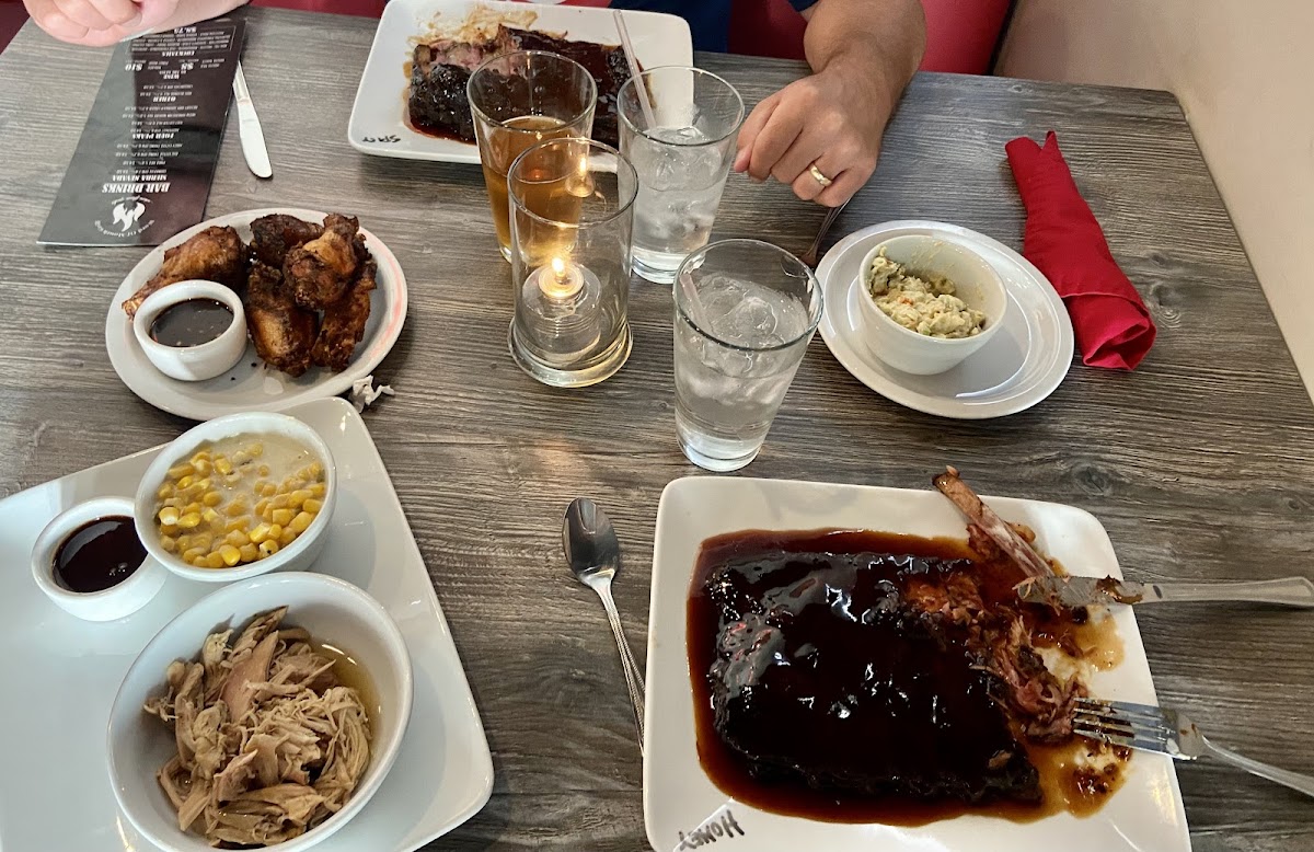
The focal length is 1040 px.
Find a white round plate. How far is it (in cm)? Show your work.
Position in the image: (252, 368)
Edge pixels: (111, 363), (405, 313)
Size in pixels = sqrt((405 - 111)^2 + (363 - 313)^2) = 298 px
True size: about 16.9 cm
Distance = focal length * true size / size in pixels = 1040 * 16.9 / 298 = 59.0 cm
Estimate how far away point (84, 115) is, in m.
0.722
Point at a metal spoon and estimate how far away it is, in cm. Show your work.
Position in the image: (598, 576)
Edge pixels: (577, 497), (643, 745)
Size in pixels = sqrt((643 - 577)^2 + (745 - 497)^2) = 257 px
True size: about 13.3 cm
Distance = focal length * true size / size in pixels = 1040 * 13.3 / 257 = 53.8 cm
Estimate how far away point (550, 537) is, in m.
0.549
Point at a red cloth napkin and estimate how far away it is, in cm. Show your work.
Position in the image: (1078, 260)
Edge pixels: (1019, 138), (1130, 367)
Size in pixels = sqrt((1130 - 1019)^2 + (367 - 138)^2) = 254 px
True size: about 16.3 cm
Distance = focal length * true size / size in pixels = 1040 * 16.3 / 254 = 66.7 cm
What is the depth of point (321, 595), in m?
0.471
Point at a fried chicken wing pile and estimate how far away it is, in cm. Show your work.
Position in the image: (284, 287)
Edge pixels: (165, 255), (368, 308)
Size in pixels = sqrt((368 - 165)^2 + (308 - 255)^2) = 210 px
True size: about 12.1 cm
Distance = focal length * true size / size in pixels = 1040 * 12.1 / 210 = 59.9 cm
